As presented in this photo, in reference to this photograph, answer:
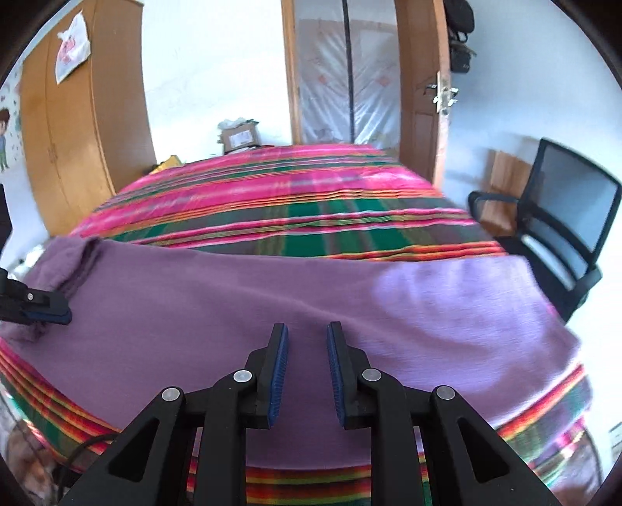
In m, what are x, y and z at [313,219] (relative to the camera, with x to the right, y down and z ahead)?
(0.004, -0.051, 0.252)

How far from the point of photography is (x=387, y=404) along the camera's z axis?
6.3 centimetres

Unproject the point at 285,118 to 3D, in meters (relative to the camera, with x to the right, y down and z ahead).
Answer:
(-0.155, -0.916, 1.273)

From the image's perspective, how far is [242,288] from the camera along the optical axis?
0.511 feet

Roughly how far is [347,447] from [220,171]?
533 mm

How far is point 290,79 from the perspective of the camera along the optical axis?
110.6 cm

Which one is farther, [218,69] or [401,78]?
[401,78]

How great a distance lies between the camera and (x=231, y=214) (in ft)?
0.92

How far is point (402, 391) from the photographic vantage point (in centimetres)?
6.8

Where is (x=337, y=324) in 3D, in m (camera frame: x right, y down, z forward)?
(0.014, 0.028, 0.118)

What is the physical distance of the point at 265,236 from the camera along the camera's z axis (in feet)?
0.75

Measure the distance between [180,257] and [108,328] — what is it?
90 millimetres

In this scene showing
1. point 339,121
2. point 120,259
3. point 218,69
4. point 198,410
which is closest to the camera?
point 198,410

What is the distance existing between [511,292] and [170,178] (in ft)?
2.19

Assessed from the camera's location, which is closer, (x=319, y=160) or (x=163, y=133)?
(x=319, y=160)

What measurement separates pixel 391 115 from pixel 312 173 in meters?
1.64

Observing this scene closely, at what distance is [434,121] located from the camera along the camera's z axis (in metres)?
0.77

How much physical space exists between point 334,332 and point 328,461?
0.06 m

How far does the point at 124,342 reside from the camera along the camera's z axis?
0.12 m

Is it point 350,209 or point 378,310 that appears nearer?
point 378,310

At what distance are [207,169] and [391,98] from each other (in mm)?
1645

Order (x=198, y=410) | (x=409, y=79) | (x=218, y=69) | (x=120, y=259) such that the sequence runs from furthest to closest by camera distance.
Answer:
(x=409, y=79) → (x=218, y=69) → (x=120, y=259) → (x=198, y=410)

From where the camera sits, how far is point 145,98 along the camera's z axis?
1000 mm
